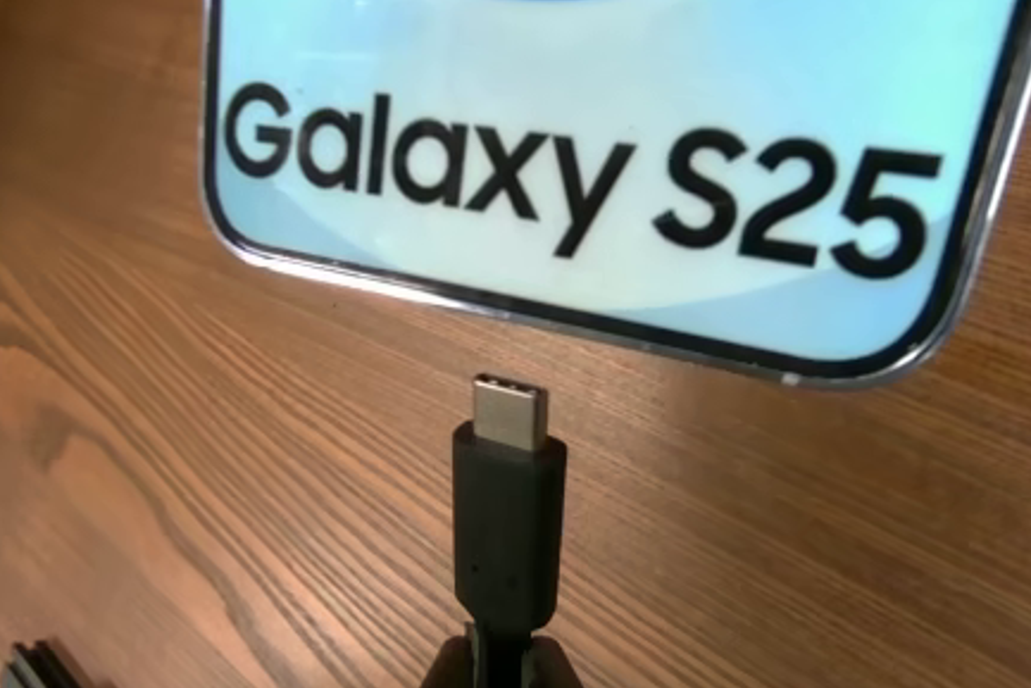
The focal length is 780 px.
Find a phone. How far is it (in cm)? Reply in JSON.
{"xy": [663, 158], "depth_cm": 6.0}
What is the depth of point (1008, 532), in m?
0.241
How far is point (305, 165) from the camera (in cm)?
7.4
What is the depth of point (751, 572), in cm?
27.8
